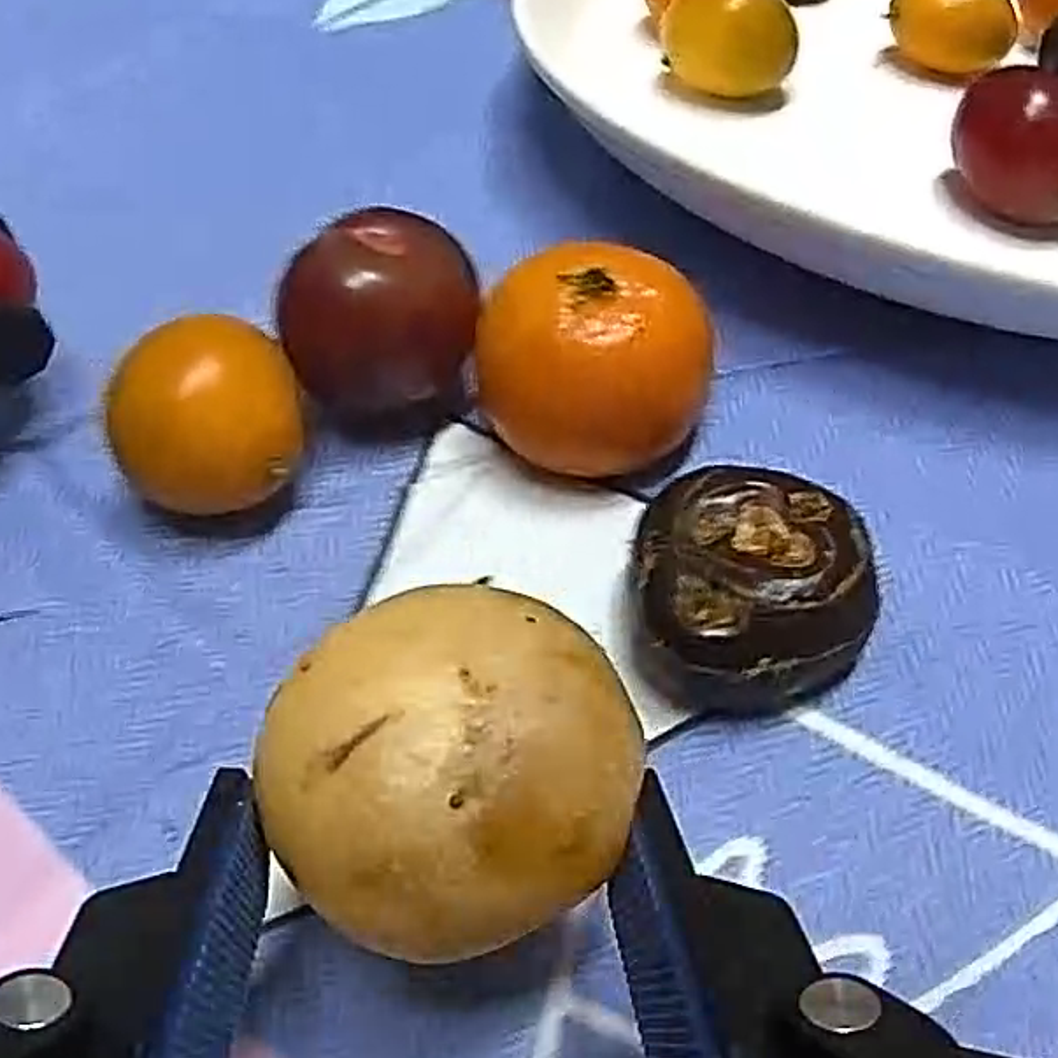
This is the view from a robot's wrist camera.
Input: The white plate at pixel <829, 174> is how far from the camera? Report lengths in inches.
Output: 9.8 in.
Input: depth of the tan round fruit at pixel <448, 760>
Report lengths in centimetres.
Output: 9.9 cm.
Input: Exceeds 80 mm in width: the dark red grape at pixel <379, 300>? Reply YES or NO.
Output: NO.
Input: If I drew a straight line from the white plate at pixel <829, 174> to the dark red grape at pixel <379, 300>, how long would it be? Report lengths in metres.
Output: 0.133 m.
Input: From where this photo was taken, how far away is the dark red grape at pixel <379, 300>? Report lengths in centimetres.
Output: 18.9 cm.
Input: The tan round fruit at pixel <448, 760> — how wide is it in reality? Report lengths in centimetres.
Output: 3.9 cm.
